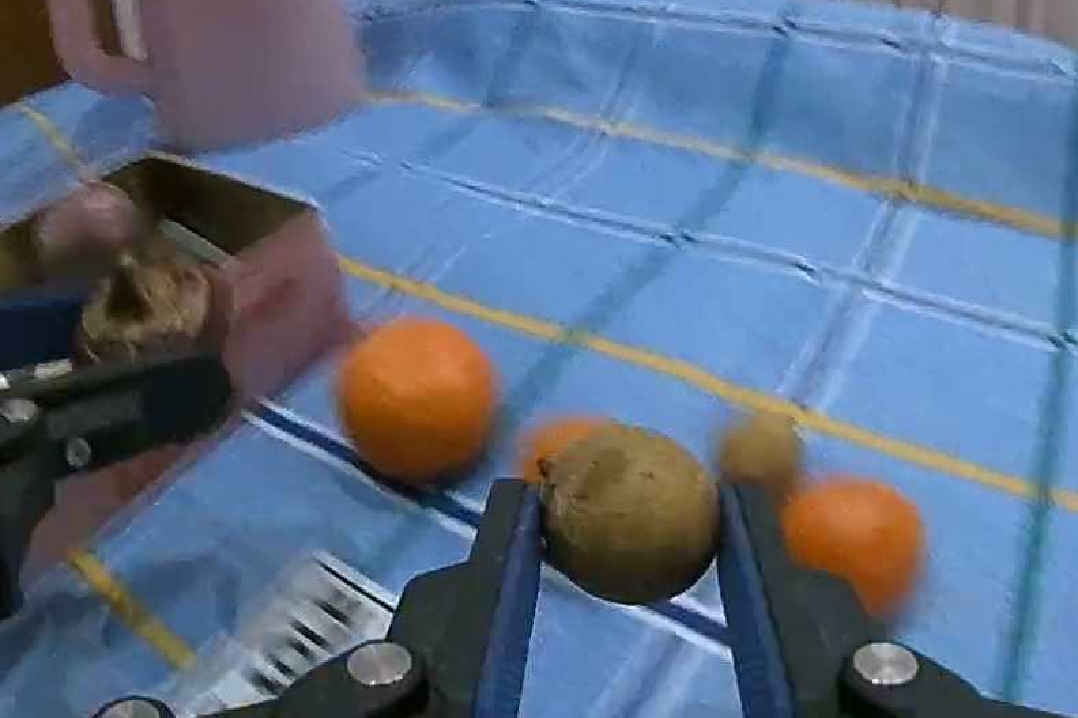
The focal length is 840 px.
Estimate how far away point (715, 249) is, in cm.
32.9
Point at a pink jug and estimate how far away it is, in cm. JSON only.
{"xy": [252, 53], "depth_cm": 43.9}
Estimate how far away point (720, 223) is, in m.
0.35
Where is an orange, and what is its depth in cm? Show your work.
Location: (418, 385)
Edges: (395, 479), (435, 321)
Apparent size = √((435 − 395)² + (479 − 321)²) = 163 px
Actual size ≈ 4.6 cm
Depth = focal length × actual size / apparent size = 840 × 4.6 / 163 = 23.7 cm
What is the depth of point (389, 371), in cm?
22.2
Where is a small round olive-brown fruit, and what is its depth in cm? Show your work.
Location: (629, 507)
Edges: (630, 427), (630, 603)
Apparent size = 603 − 427 = 176 px
Actual size ≈ 2.5 cm
Depth = focal length × actual size / apparent size = 840 × 2.5 / 176 = 11.9 cm
